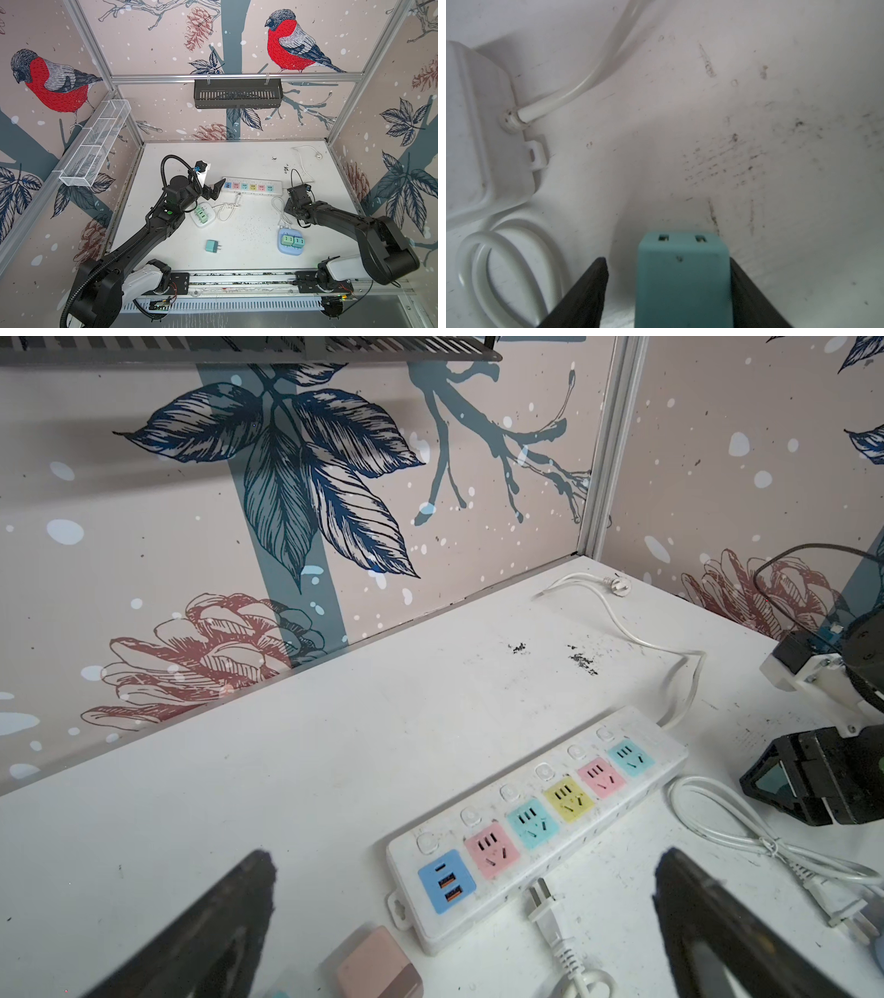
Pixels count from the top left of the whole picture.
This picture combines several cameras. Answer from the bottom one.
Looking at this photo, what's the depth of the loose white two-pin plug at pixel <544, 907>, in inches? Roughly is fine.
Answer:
I'd estimate 11 in.
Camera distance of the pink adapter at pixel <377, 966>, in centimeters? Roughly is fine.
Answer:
Roughly 25 cm.
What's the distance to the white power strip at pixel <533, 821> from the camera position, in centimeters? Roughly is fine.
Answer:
Estimated at 33 cm.
